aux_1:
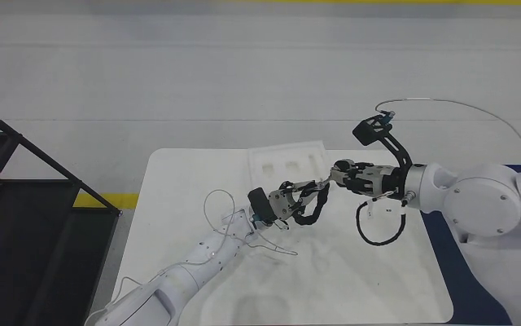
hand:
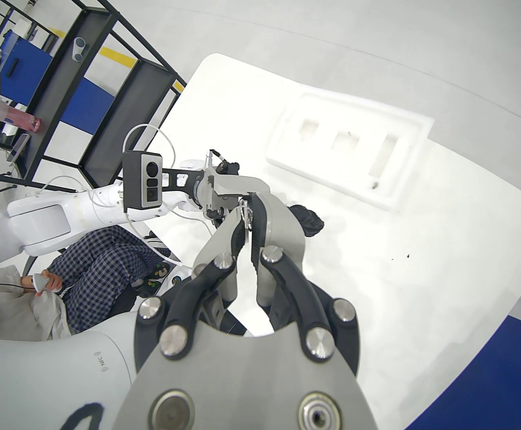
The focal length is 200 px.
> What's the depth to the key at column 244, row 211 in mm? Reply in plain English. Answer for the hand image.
Relative to the camera, the key at column 244, row 211 sits at a depth of 127 mm.
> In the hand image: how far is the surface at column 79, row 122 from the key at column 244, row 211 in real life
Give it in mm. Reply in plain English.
Going straight from the key at column 244, row 211 to the surface at column 79, row 122 covers 2021 mm.
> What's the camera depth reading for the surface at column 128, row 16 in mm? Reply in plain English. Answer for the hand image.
Along the camera's viewing axis, the surface at column 128, row 16 is 1841 mm out.
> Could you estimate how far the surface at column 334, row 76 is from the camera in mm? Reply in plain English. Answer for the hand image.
The distance from the camera to the surface at column 334, row 76 is 1069 mm.
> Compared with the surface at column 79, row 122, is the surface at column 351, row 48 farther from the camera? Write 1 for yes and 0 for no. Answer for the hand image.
0
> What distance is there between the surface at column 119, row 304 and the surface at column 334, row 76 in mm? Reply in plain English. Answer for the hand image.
Between the surface at column 119, row 304 and the surface at column 334, row 76, the distance is 1582 mm.
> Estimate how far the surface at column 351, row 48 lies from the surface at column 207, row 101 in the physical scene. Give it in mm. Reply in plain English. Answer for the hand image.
Taking depth into account, the surface at column 207, row 101 and the surface at column 351, row 48 are 1024 mm apart.
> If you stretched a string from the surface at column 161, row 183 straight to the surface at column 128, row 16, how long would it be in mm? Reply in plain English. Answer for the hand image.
The Euclidean distance from the surface at column 161, row 183 to the surface at column 128, row 16 measures 2783 mm.
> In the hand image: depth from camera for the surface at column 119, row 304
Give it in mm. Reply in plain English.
The camera is separated from the surface at column 119, row 304 by 802 mm.
